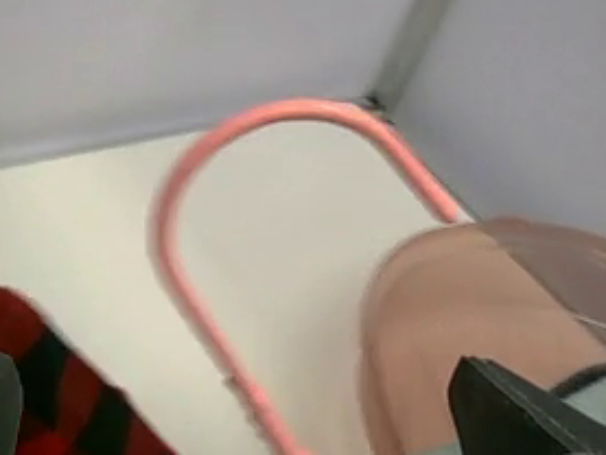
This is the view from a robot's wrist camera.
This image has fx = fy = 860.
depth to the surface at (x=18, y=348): 26 cm
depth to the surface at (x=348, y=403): 74 cm
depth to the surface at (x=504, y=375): 13 cm
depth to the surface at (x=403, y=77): 114 cm
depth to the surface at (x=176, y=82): 91 cm
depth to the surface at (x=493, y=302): 85 cm
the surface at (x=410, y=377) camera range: 76 cm
